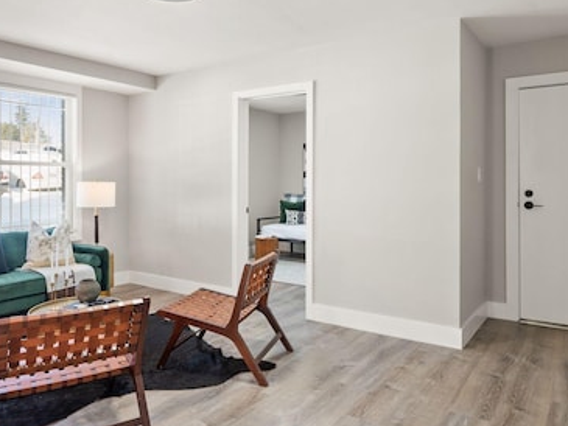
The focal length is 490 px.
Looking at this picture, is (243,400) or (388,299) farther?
(388,299)

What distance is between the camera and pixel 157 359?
11.2 feet

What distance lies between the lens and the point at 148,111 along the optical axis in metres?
5.54

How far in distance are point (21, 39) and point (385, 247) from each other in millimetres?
3497

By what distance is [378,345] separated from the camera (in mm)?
3808

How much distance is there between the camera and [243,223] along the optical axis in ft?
16.5

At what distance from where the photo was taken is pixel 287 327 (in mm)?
4213

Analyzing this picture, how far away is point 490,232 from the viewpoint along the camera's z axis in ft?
14.9

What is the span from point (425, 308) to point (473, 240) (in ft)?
2.35

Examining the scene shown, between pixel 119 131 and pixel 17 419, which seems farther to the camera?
pixel 119 131

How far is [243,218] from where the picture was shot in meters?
5.02

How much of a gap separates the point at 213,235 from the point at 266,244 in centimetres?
179

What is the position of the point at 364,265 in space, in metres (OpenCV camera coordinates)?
(0.66, 0.42, 4.14)

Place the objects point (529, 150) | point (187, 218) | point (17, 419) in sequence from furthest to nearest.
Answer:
point (187, 218) > point (529, 150) > point (17, 419)

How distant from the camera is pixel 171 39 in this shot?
4028 mm

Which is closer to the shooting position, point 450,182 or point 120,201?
point 450,182

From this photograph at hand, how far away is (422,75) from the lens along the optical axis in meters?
3.76

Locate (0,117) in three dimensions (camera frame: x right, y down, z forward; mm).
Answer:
(-2755, -931, 4550)

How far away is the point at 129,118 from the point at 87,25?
2186 mm

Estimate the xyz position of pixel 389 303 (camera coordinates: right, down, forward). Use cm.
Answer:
(83, 71, 404)

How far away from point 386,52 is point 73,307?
2.99 metres

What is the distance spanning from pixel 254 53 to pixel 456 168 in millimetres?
2123

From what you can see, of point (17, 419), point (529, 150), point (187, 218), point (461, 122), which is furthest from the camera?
point (187, 218)
